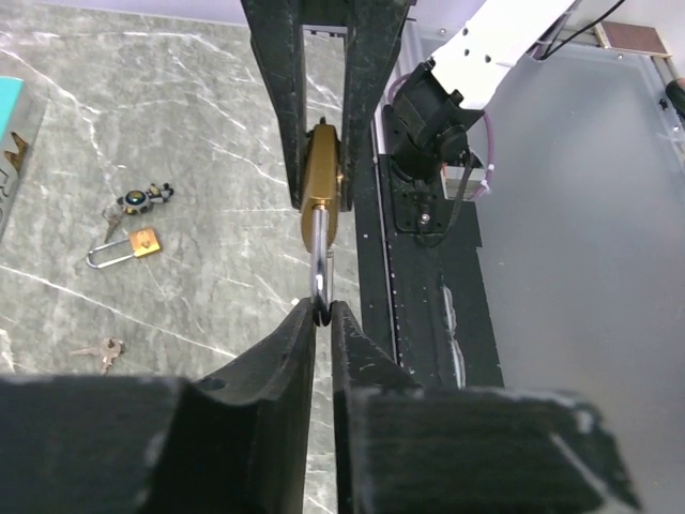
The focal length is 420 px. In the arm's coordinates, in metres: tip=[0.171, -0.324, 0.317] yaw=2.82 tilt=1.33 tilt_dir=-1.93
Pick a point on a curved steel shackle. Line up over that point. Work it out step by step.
Curved steel shackle: pixel (320, 262)
Going straight down, the gripper lands at: (324, 309)
Gap right in the picture: about -0.003 m
Gap up in the picture: about 0.006 m
Picture right, in the arm's axes = (cos(yaw), sin(yaw)) = (cos(2.82), sin(2.82)) = (-0.949, 0.316)
Picture up, in the arm's axes = (-sin(yaw), cos(yaw)) = (-0.316, -0.949)
Move = gap right * picture right + gap up * picture up = -0.003 * (-0.949, 0.316) + 0.006 * (-0.316, -0.949) = (0.001, -0.007) m
New position = tip + move = (0.171, -0.324) + (0.001, -0.007) = (0.172, -0.331) m
Distance to move = sqrt(0.001^2 + (-0.007)^2) = 0.007 m
Lined up to begin with (within 0.02 m)? 0.007 < 0.02, so yes
